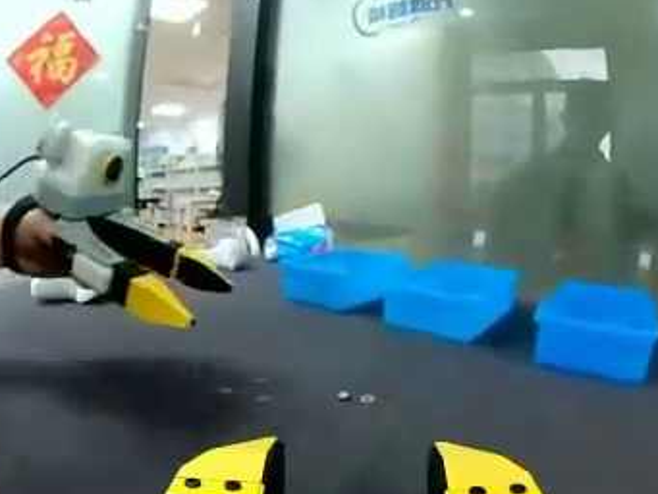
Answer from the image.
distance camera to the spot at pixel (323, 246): 804 mm
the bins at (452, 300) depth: 395 mm
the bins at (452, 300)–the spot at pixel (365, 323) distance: 112 mm
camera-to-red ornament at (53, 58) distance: 1332 mm
